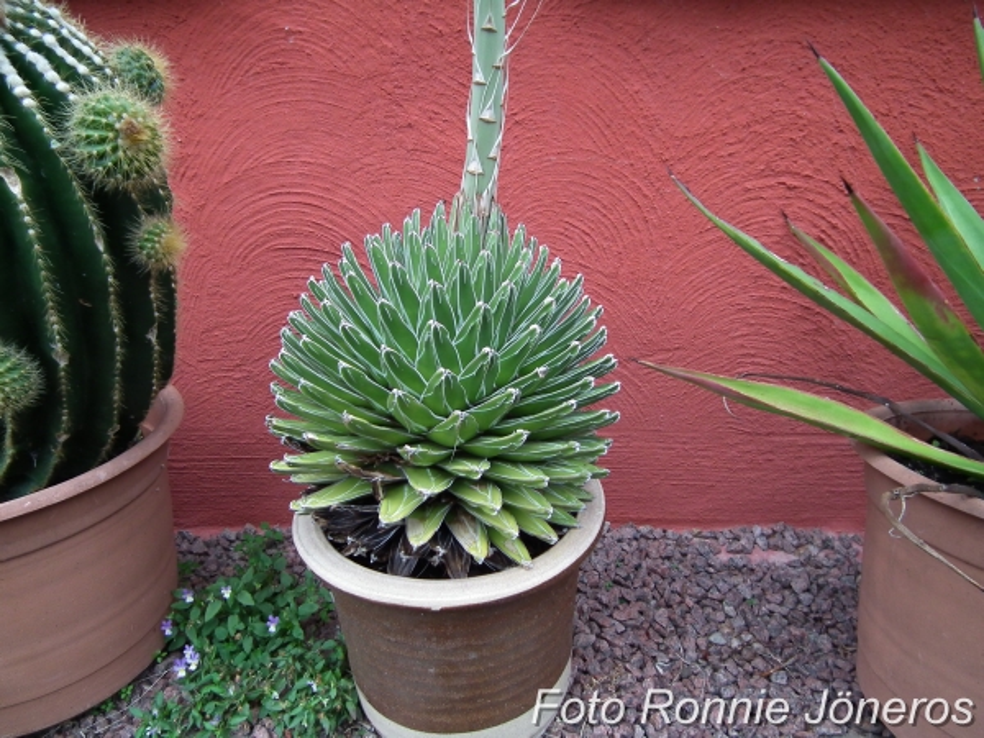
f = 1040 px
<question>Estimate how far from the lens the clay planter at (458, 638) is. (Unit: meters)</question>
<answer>1.042</answer>
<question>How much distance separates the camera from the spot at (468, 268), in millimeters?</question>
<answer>978</answer>
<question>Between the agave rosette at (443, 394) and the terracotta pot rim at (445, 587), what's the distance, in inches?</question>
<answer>7.5</answer>
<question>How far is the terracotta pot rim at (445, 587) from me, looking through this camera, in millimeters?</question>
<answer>1003</answer>
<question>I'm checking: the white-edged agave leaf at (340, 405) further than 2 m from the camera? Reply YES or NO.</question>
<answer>NO</answer>
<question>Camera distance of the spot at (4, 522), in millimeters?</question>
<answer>1062</answer>
